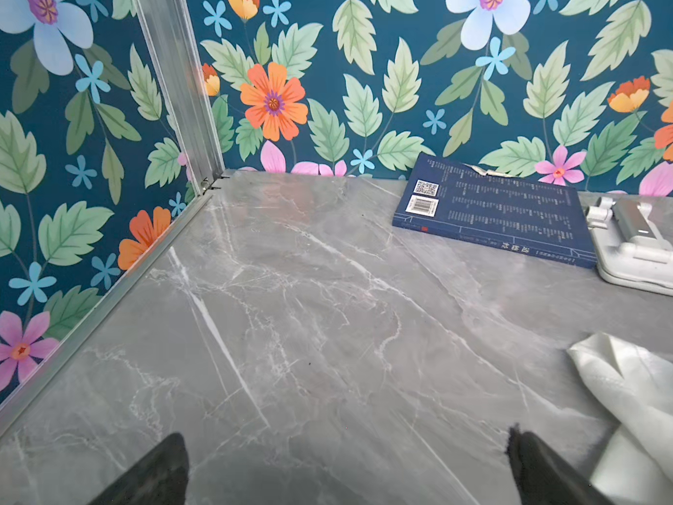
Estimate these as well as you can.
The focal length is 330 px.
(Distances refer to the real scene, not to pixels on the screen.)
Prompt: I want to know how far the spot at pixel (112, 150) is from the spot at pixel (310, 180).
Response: I get 210 millimetres.

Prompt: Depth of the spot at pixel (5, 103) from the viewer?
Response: About 264 millimetres.

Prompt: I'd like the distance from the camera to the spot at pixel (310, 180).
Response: 426 millimetres, roughly.

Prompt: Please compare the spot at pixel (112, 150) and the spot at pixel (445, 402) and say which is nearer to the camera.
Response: Should be the spot at pixel (445, 402).

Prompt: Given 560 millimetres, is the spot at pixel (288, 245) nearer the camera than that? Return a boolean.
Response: true

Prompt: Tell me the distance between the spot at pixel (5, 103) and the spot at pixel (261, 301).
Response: Just about 235 millimetres.

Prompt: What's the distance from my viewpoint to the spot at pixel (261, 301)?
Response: Depth: 268 millimetres.

